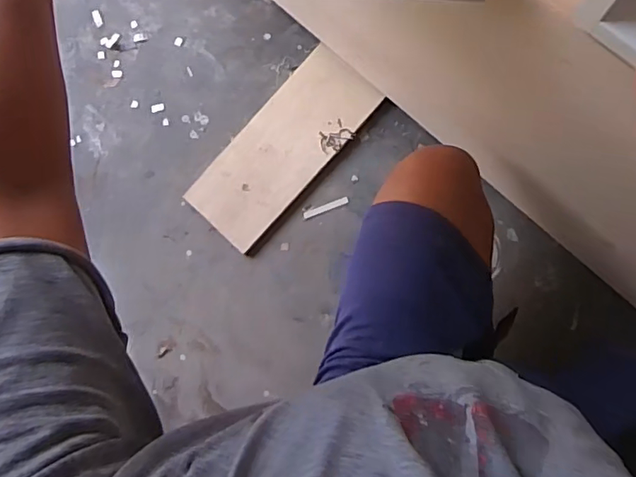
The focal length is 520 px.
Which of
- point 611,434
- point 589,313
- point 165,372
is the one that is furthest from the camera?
point 165,372

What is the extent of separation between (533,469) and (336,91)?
772mm

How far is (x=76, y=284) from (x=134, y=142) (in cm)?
79.5

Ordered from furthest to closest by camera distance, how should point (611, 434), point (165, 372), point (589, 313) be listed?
point (165, 372), point (589, 313), point (611, 434)

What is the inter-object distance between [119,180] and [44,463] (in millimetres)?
869

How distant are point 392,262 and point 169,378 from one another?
21.32 inches

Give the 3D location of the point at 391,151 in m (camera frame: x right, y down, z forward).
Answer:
(0.136, -0.162, 0.957)

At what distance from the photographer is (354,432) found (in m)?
0.297

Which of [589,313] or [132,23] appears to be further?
[132,23]

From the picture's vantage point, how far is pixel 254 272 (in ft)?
3.196

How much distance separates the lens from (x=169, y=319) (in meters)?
0.984

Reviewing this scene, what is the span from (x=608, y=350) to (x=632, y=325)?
0.181ft

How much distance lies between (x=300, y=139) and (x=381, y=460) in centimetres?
75.2

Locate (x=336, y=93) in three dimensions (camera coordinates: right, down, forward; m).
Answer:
(0.034, -0.269, 0.953)

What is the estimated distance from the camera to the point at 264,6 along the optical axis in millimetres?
1006

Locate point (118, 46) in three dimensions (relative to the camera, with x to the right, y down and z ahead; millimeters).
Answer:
(-407, -393, 1056)

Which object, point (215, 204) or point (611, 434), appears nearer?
point (611, 434)

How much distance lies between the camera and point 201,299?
3.228 ft

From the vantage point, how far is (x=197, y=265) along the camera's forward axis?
0.990 meters

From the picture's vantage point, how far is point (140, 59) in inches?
41.45

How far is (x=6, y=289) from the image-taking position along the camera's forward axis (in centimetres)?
28.3

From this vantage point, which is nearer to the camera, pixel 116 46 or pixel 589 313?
pixel 589 313

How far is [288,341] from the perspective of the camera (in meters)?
0.956
